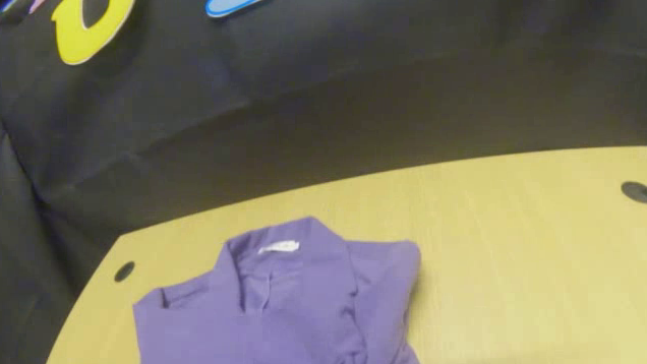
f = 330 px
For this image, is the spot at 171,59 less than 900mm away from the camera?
yes
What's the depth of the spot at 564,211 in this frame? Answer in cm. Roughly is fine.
Depth: 31cm.
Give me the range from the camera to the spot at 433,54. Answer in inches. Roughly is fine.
It's 16in away.
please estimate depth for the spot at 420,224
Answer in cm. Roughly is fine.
Depth: 38cm.
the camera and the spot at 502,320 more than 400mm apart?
no
